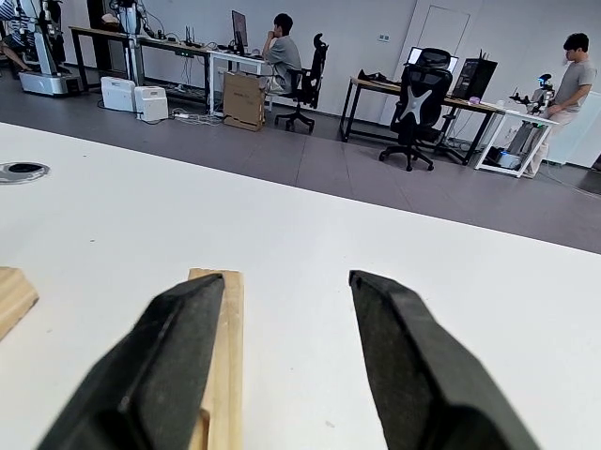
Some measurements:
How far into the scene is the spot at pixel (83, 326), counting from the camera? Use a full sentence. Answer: The estimated depth of the spot at pixel (83, 326) from the camera is 6.9 inches.
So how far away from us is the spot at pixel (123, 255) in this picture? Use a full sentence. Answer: Along the camera's viewing axis, the spot at pixel (123, 255) is 9.1 inches out.
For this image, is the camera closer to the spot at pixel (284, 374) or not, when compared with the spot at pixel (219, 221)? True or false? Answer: True.
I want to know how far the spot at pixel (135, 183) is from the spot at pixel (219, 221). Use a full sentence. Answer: The segment joining the spot at pixel (135, 183) and the spot at pixel (219, 221) has a length of 4.6 inches.
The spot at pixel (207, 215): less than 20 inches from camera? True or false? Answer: True.
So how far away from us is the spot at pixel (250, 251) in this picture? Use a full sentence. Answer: The camera is separated from the spot at pixel (250, 251) by 10.2 inches.
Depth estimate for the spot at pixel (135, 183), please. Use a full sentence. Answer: Along the camera's viewing axis, the spot at pixel (135, 183) is 12.7 inches out.
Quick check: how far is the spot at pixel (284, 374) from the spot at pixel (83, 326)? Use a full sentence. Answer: Going straight from the spot at pixel (284, 374) to the spot at pixel (83, 326) covers 5.0 inches.
